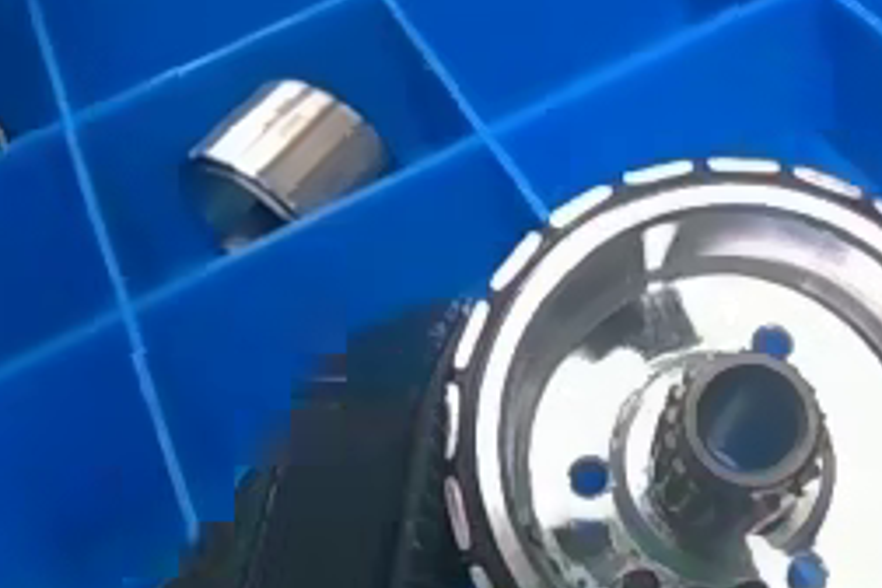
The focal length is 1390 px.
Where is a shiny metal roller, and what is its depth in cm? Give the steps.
Position in the image: (295, 148)
Edge pixels: (198, 199), (354, 113)
Size in the image = √((354 - 198)² + (199 - 113)²) = 178 px
True size ≈ 2.7 cm
Depth = focal length · true size / size in the image = 1390 · 2.7 / 178 = 21.1 cm
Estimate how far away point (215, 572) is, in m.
0.07
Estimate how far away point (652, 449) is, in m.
0.08
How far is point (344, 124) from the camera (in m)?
0.21
